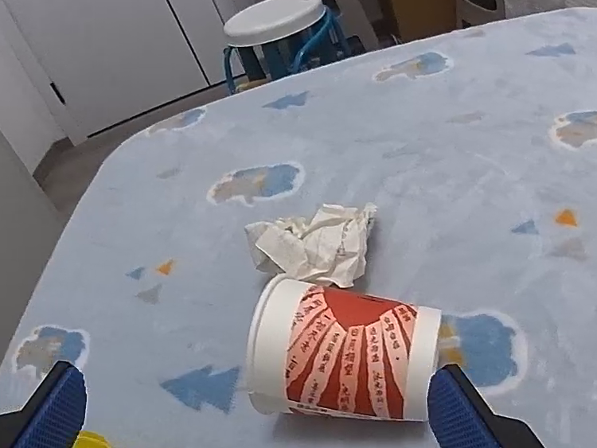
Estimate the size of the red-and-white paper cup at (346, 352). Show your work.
Actual span ~ 8.1 cm
Opposite edges: (248, 341), (435, 362)
Span in pixels = sqrt((435 - 248)**2 + (362 - 341)**2) = 188 px
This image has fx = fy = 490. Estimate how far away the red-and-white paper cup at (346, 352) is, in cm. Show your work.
Distance = focal length * actual span / span in pixels = 490 * 8.1 / 188 = 21.1 cm
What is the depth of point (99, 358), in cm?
34.0
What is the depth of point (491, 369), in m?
0.22
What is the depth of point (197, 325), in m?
0.33
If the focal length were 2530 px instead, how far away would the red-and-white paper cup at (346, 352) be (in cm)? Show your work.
Distance = focal length * actual span / span in pixels = 2530 * 8.1 / 188 = 109.0 cm
